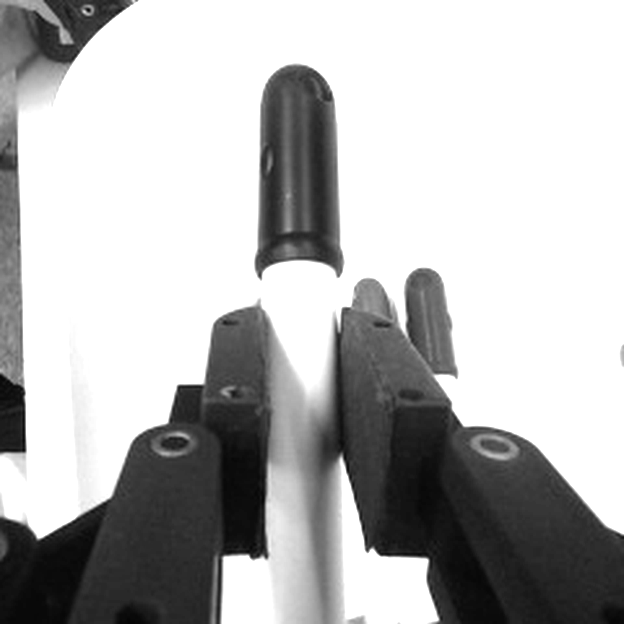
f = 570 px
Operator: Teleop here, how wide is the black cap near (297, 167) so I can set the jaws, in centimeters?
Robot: 1.5
